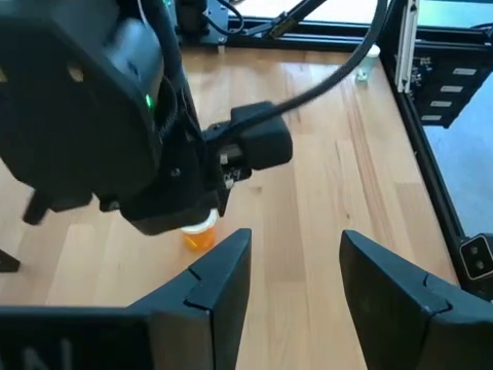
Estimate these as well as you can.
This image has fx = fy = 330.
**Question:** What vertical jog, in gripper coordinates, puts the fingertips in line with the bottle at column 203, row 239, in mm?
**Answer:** down by 134

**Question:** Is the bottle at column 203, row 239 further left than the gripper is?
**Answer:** Yep

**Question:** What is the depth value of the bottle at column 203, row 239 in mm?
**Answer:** 389

